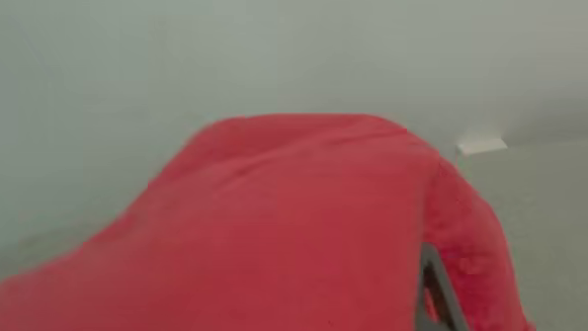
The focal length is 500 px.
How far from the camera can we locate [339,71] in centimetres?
51.0

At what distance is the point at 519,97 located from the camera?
0.576 metres

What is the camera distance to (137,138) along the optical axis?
1.716 ft

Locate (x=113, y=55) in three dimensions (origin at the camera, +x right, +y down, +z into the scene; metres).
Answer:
(-0.145, -0.089, 0.462)

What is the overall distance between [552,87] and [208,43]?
1.309 feet

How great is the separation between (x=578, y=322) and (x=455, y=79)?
0.381m

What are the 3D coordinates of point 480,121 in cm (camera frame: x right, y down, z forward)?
(22.8, -5.7, 59.5)

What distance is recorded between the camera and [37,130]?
0.496 metres

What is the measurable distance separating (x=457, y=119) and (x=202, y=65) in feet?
0.965

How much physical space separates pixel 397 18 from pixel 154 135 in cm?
25.8

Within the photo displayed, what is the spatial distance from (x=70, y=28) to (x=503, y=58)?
410 millimetres

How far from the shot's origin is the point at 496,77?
1.805 ft

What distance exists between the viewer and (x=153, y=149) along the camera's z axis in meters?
0.534

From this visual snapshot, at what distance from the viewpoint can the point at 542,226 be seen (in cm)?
25.5

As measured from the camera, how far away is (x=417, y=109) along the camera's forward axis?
563mm

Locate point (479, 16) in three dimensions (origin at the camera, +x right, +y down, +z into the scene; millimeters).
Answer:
(184, -152, 492)

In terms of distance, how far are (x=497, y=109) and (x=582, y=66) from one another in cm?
11.5

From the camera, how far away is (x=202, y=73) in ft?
1.598
